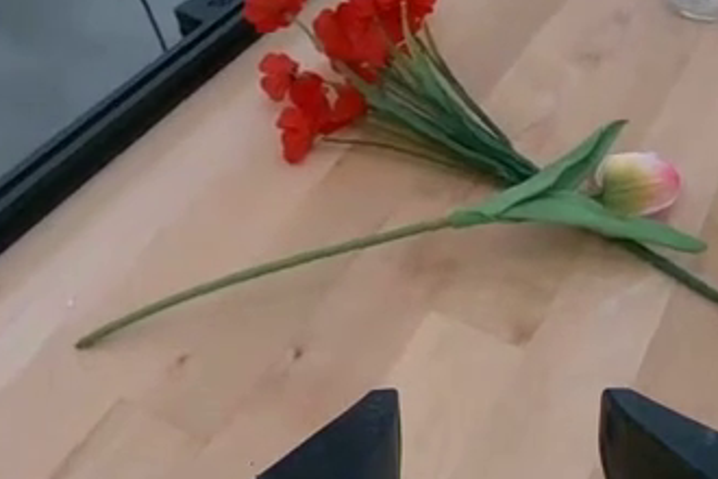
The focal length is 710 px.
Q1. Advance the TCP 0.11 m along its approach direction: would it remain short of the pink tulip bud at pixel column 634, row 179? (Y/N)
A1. Y

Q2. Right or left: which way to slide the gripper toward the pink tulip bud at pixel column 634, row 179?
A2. right

